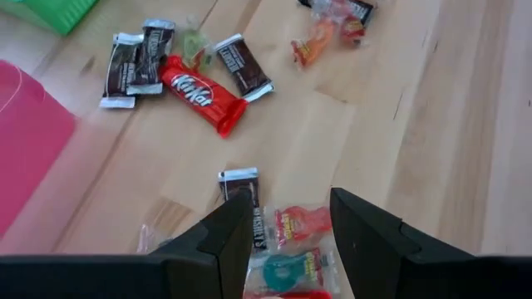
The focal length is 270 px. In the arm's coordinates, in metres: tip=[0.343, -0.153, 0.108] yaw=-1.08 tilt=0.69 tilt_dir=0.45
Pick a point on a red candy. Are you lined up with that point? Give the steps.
Red candy: at (219, 106)
Where the gripper would land if lowered vertically: (277, 221)
Offset right in the picture ~ -0.051 m
Offset up in the picture ~ 0.098 m
Picture right, in the arm's axes = (cos(yaw), sin(yaw)) = (cos(-1.08), sin(-1.08)) = (0.471, -0.882)
Picture up, in the arm's axes = (-sin(yaw), cos(yaw)) = (0.882, 0.471)
Move = offset right * picture right + offset up * picture up = -0.051 * (0.471, -0.882) + 0.098 * (0.882, 0.471) = (0.062, 0.091) m
Goal = tip + move = (0.343, -0.153) + (0.062, 0.091) = (0.405, -0.062) m
Distance to move = sqrt(0.062**2 + 0.091**2) = 0.110 m
Lined up (within 0.02 m)? 0.110 >= 0.02, so no
